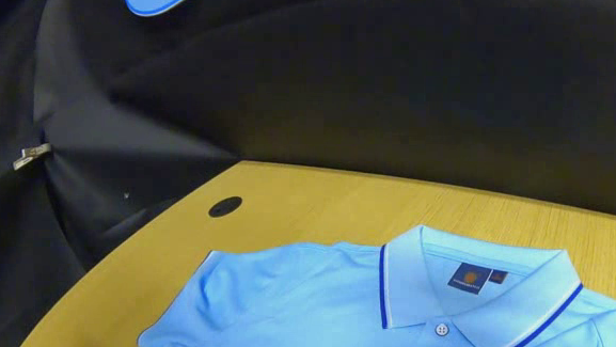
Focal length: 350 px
Prompt: Find the distance between pixel (518, 252) and the camera. Use cm. Just the number.
Response: 24.0

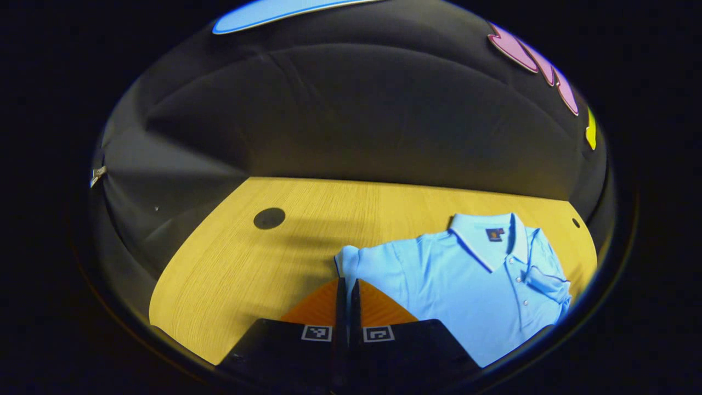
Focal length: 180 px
Prompt: Find the distance between pixel (323, 191) and the camera. Use cm. Just the number.
Response: 30.2

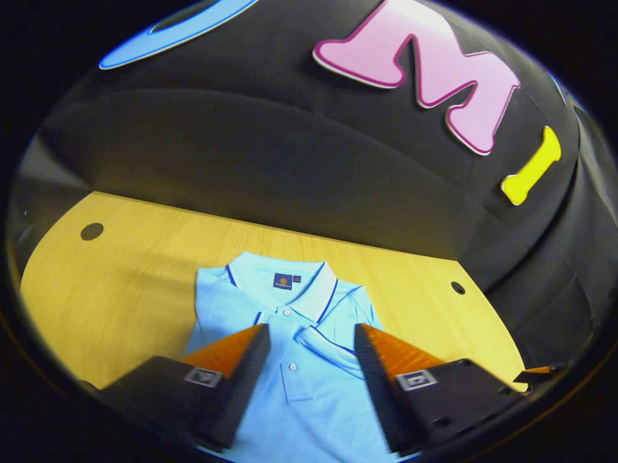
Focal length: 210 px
Prompt: Find the distance between pixel (257, 112) and the camera. Use cm. Just the number.
Response: 20.2

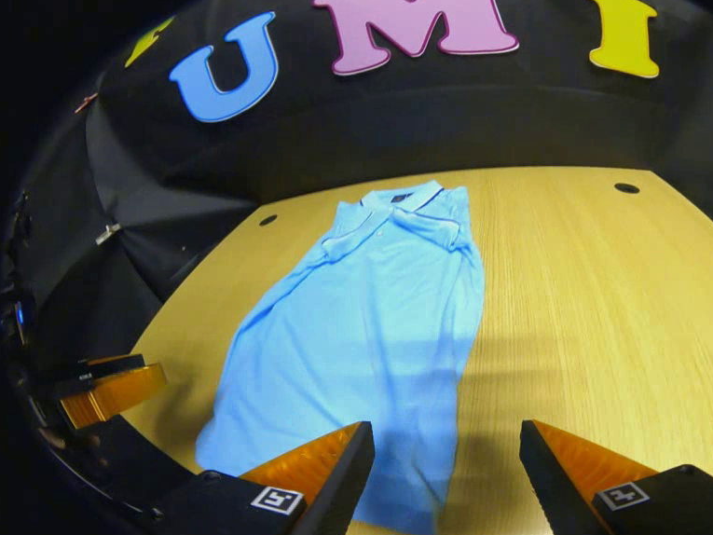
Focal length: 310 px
Prompt: Find the distance between the worktop at (637, 325) and the camera. Use cm. Just the number.
Response: 18.0

